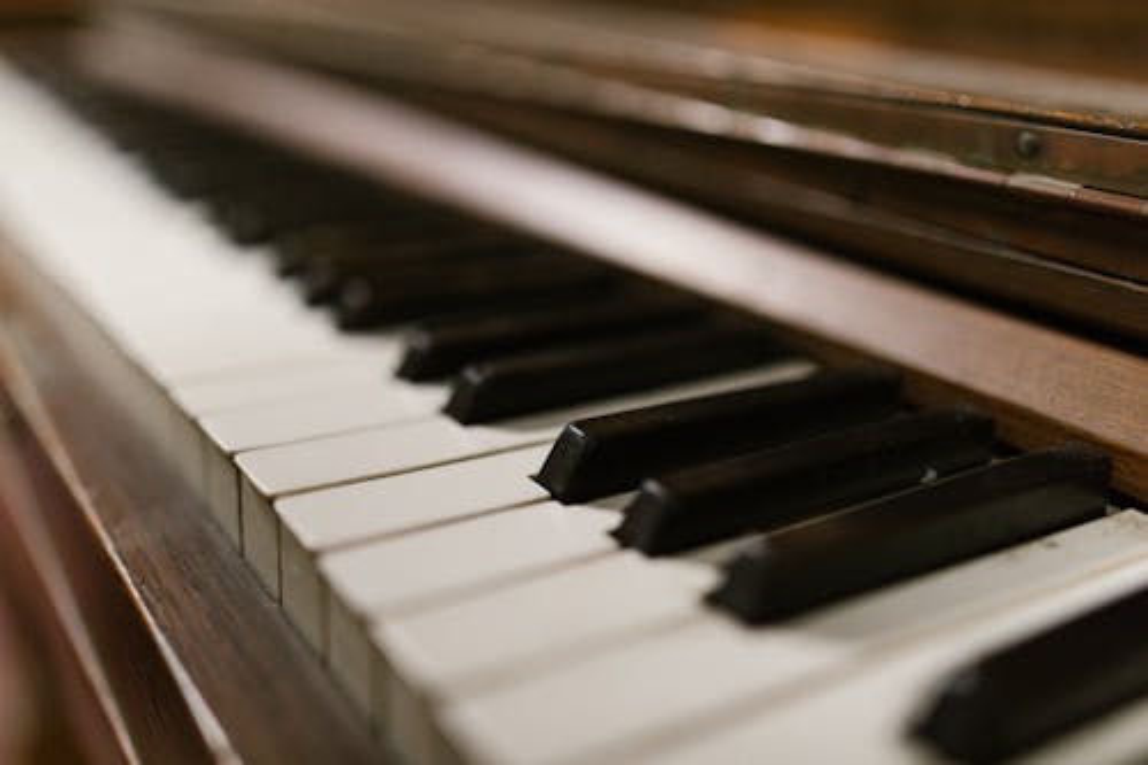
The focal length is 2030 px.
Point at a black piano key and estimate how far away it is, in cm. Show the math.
Pixel: (912, 534)
Edge pixels: (710, 598), (1105, 469)
Size in the image = √((1105 - 710)² + (598 - 469)²) = 416 px
Actual size ≈ 8.4 cm
Depth = focal length · actual size / size in the image = 2030 · 8.4 / 416 = 41.0 cm
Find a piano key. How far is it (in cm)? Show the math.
Pixel: (453, 439)
Edge pixels: (246, 476), (807, 371)
Size in the image = √((807 - 246)² + (476 - 371)²) = 571 px
Actual size ≈ 13.3 cm
Depth = focal length · actual size / size in the image = 2030 · 13.3 / 571 = 47.3 cm
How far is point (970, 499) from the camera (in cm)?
42.2
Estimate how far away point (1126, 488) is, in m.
0.45
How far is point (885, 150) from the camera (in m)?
0.53
